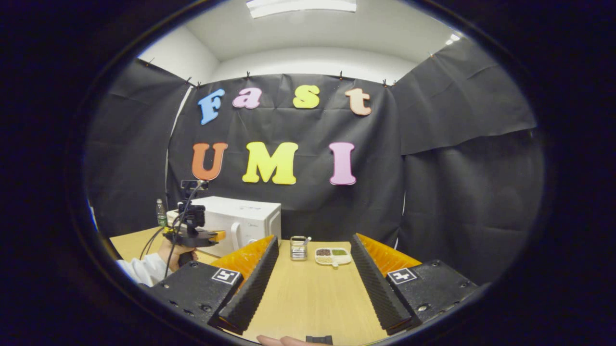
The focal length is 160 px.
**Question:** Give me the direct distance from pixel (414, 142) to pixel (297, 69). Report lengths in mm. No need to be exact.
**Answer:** Approximately 1217 mm.

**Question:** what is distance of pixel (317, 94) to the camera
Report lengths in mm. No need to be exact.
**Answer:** Approximately 1031 mm.

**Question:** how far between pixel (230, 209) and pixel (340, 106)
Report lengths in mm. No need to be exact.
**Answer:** Approximately 1024 mm.

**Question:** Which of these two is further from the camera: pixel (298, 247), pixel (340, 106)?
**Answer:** Pixel (340, 106).

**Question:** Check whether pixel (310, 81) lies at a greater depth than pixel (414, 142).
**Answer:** Yep.

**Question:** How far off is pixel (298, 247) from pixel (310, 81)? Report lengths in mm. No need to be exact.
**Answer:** Approximately 1316 mm.

